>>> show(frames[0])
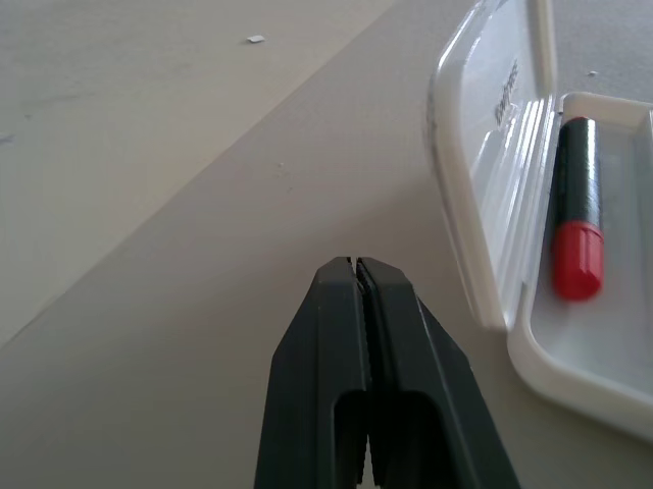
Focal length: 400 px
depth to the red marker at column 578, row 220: 142mm
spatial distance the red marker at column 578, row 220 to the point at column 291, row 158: 128mm
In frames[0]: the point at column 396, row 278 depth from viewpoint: 79mm
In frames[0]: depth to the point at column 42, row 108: 246mm
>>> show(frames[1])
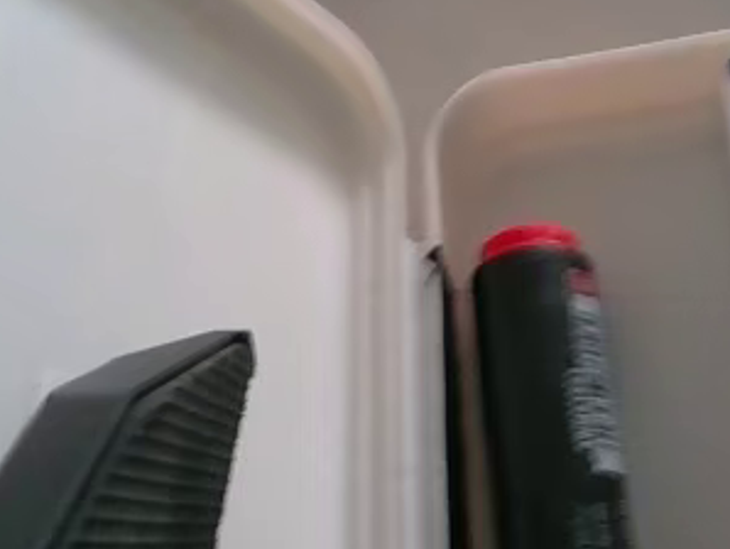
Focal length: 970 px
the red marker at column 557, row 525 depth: 133mm
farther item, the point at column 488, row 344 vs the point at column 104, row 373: the point at column 488, row 344
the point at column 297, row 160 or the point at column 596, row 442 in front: the point at column 596, row 442
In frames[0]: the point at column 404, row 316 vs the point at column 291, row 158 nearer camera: the point at column 404, row 316
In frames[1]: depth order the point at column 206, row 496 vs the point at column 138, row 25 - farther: the point at column 138, row 25
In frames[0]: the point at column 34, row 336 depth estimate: 135mm
